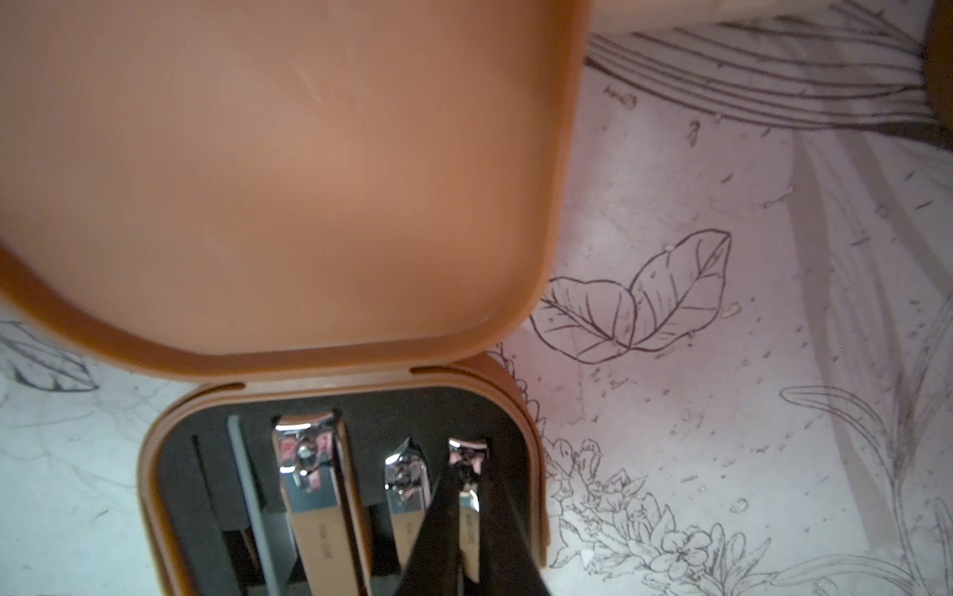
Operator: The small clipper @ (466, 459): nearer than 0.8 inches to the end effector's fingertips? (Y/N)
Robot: Y
